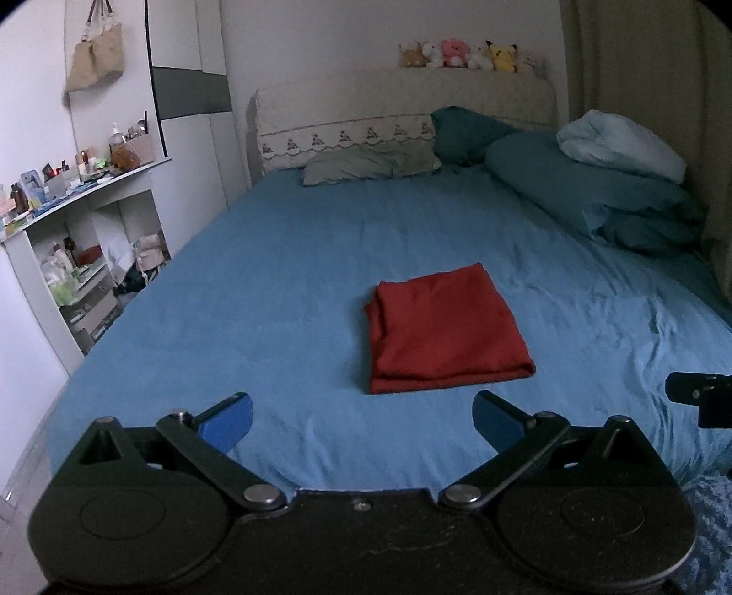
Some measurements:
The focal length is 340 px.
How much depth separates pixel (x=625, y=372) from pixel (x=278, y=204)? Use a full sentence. The distance from the camera to pixel (x=278, y=204) exceeds that to pixel (x=625, y=372) by 32.6 in.
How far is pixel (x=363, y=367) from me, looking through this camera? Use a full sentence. From the lens, pixel (x=363, y=367) is about 18.1 in away.
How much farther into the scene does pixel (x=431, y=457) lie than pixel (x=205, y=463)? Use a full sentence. Pixel (x=431, y=457) is more remote from the camera than pixel (x=205, y=463) by 10.5 in.
